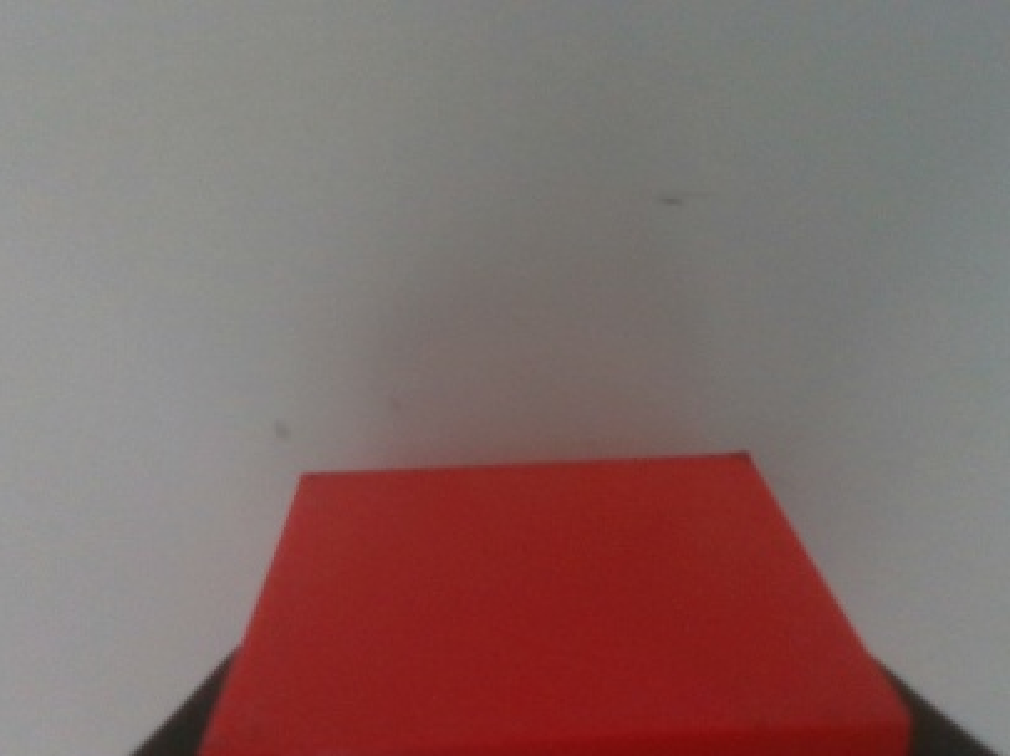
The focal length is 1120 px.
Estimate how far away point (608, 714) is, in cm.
8.4
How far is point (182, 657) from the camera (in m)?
0.145
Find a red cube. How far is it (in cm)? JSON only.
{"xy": [558, 700], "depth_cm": 8.6}
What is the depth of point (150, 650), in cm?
14.4
